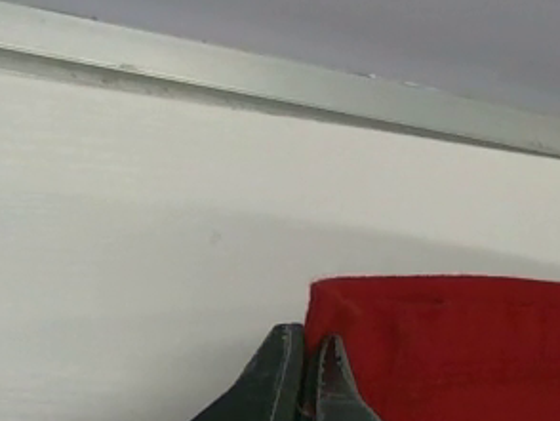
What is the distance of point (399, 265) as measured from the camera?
296 millimetres

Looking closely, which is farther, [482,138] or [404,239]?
[482,138]

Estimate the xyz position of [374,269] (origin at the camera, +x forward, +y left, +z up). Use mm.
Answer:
(293, -37, -23)

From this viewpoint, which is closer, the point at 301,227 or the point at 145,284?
the point at 145,284

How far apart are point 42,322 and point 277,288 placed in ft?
0.271

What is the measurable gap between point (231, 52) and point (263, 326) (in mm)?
117

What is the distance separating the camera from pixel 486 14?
299mm

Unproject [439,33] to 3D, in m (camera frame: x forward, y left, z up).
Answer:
(0.311, -0.066, 0.073)

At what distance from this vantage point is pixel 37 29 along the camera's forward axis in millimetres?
295

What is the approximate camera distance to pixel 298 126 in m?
0.307

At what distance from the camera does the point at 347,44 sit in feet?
1.057

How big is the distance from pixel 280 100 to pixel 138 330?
0.115 metres

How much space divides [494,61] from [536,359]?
0.449ft

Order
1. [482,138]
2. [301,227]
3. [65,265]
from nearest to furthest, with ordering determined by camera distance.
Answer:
[65,265], [301,227], [482,138]

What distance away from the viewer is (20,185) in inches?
10.49

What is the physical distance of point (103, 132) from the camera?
0.283 metres

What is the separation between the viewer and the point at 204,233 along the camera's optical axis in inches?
10.98

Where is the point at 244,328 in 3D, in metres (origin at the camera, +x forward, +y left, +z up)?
(0.270, 0.012, -0.043)

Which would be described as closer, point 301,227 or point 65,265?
point 65,265

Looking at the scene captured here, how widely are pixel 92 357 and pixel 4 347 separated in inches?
1.08

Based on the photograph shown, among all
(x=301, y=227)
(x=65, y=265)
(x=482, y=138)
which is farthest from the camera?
(x=482, y=138)

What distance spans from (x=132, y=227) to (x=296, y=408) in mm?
181

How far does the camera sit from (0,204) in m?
0.262
